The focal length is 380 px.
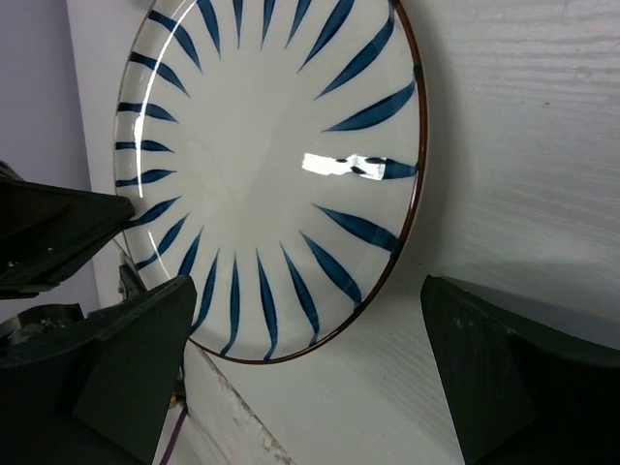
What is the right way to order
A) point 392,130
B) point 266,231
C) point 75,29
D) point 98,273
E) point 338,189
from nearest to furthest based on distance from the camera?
point 392,130 → point 338,189 → point 266,231 → point 75,29 → point 98,273

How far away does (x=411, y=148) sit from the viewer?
137 millimetres

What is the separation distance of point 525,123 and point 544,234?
0.034 metres

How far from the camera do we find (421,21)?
13.2 cm

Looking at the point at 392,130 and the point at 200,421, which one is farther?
the point at 200,421

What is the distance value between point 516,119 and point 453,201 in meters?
0.033

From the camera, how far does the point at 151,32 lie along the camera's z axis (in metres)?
0.225

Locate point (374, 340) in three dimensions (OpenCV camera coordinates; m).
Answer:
(0.032, 0.051, 0.179)

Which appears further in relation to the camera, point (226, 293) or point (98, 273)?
point (98, 273)

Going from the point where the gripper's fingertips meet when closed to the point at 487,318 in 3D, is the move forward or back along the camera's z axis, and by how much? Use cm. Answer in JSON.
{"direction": "back", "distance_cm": 5.3}

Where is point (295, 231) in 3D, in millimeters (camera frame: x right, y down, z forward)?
(-5, 0, 183)

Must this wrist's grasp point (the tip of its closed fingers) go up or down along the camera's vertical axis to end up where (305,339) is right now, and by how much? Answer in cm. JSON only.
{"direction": "down", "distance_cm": 3.1}

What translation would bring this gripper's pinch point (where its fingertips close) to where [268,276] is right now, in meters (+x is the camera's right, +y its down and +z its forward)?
(-0.020, 0.003, 0.048)

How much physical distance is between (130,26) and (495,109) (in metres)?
0.341

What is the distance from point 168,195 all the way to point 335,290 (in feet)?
0.412

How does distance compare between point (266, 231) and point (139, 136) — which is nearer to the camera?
point (266, 231)

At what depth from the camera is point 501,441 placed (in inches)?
3.42

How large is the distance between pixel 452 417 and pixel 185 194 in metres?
0.179

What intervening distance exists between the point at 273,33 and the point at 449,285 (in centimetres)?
13.9

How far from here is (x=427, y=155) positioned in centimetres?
13.6

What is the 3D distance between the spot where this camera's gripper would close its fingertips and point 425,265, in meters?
0.047

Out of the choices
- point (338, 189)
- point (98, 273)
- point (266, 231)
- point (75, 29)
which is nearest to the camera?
point (338, 189)

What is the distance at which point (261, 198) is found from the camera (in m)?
0.197

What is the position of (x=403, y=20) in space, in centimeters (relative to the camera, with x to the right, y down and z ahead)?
(3.3, -7.3, 13.1)

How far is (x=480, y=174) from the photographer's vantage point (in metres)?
0.126

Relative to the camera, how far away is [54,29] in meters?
0.525

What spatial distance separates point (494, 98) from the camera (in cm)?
11.8
